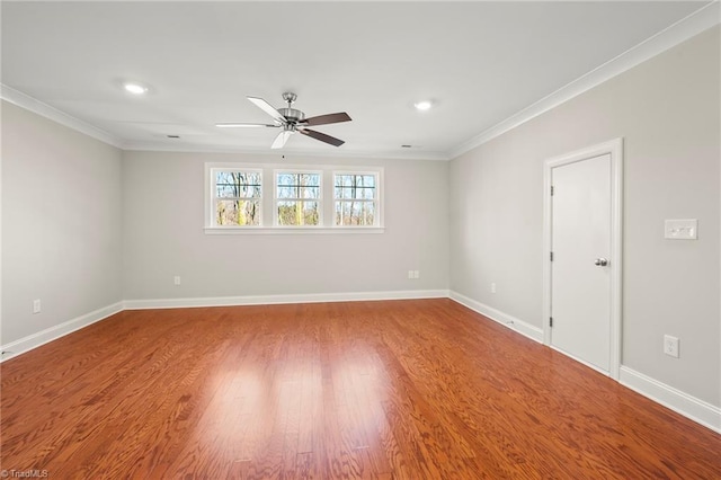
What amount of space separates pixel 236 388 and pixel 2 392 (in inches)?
68.9

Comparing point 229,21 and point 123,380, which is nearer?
point 229,21

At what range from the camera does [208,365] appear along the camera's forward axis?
2.76 m

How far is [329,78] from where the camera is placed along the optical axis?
2.68m

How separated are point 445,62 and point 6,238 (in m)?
4.38

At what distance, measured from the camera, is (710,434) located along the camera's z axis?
1807 millimetres

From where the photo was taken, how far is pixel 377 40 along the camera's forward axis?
2133 millimetres

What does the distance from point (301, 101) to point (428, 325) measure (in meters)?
3.10

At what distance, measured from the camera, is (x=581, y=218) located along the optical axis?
9.27 feet

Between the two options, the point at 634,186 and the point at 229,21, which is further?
the point at 634,186

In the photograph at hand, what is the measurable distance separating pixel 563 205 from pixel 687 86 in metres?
1.25

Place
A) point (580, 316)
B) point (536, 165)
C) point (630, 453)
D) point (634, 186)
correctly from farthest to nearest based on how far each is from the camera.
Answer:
1. point (536, 165)
2. point (580, 316)
3. point (634, 186)
4. point (630, 453)

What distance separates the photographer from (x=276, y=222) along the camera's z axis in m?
5.16

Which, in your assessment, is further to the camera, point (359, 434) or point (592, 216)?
point (592, 216)

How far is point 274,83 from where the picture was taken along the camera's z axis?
2.76 meters

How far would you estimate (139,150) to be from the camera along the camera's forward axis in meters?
4.74

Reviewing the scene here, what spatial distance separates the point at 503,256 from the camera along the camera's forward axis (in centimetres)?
402

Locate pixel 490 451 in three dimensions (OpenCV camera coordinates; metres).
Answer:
(0.73, 1.19, 1.68)

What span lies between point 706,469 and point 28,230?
5.64m

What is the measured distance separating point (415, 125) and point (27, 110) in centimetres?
426

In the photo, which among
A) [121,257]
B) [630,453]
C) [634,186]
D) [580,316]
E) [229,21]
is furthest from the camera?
[121,257]

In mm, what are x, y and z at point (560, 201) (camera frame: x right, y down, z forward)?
(2066, -401, 3080)

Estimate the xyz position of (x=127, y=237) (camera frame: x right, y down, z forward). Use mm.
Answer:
(-3691, -45, 4730)
